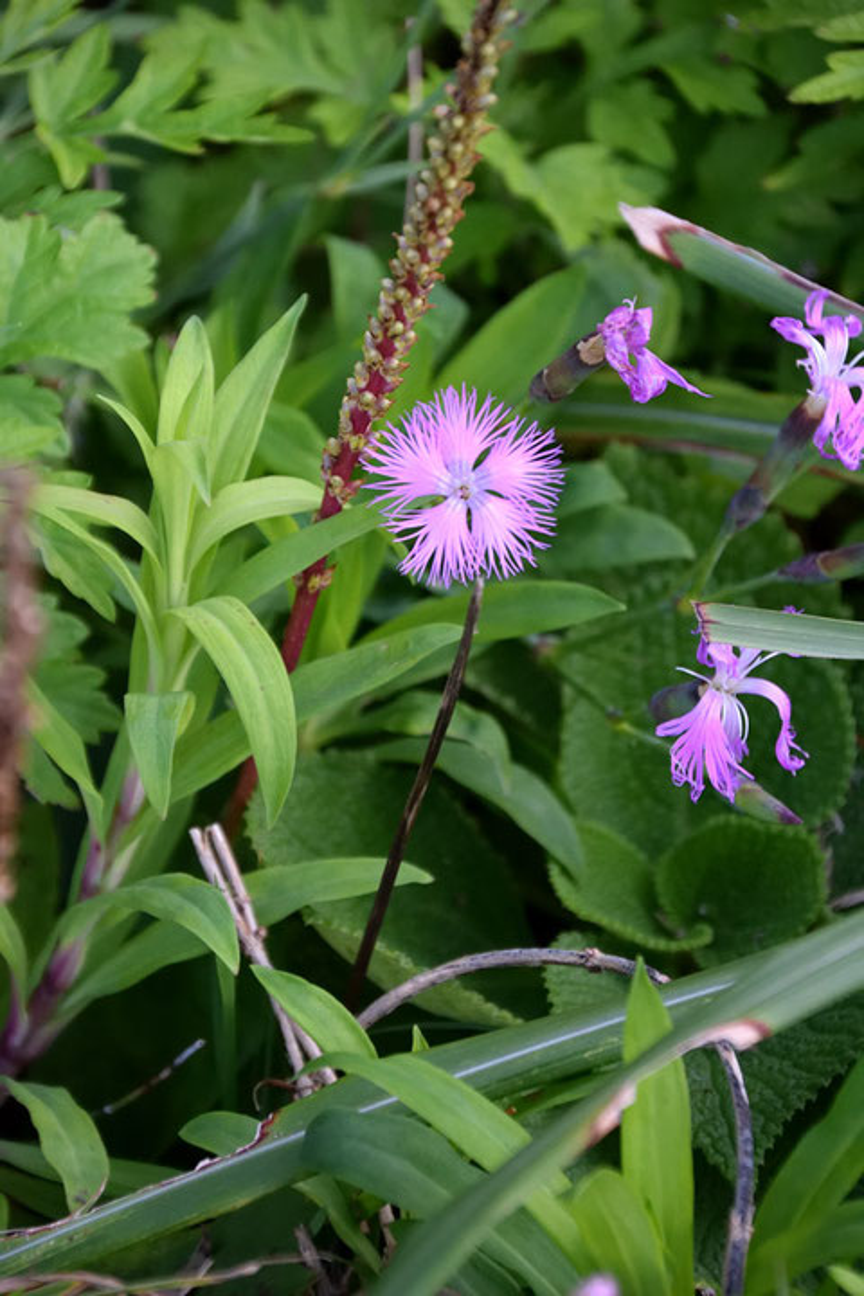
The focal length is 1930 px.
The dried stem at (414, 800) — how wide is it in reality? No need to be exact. 2mm.
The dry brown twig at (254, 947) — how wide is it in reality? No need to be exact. 4mm.
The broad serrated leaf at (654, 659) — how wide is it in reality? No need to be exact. 70mm.
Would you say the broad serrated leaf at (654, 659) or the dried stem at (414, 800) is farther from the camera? The broad serrated leaf.
